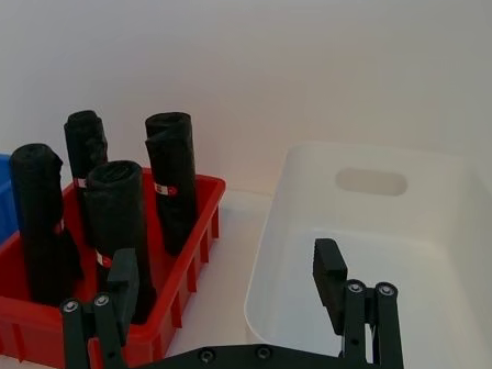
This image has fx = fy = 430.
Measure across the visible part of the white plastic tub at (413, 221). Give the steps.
True size ≈ 21.0 cm
Opposite edges: (404, 359), (432, 154)
Apparent size = sqrt((432 - 404)^2 + (359 - 154)^2) = 207 px
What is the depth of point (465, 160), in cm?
45.2
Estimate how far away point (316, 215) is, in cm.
52.4
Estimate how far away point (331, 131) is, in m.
0.55
